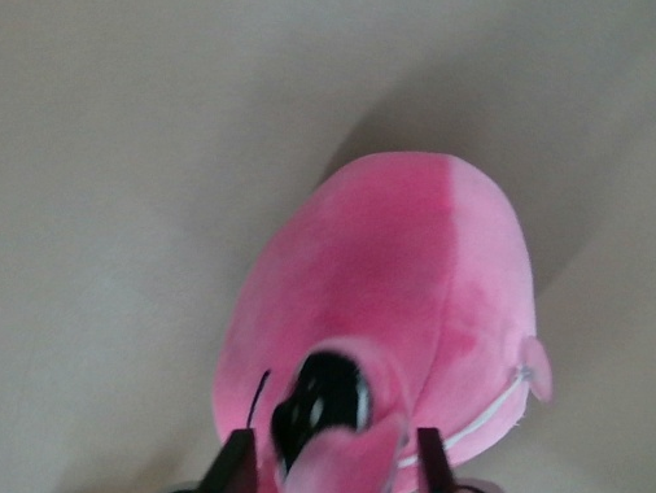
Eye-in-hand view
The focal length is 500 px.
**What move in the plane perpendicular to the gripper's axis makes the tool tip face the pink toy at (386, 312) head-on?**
Right: 17 millimetres, up: 45 millimetres.

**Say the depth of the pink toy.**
169 millimetres.

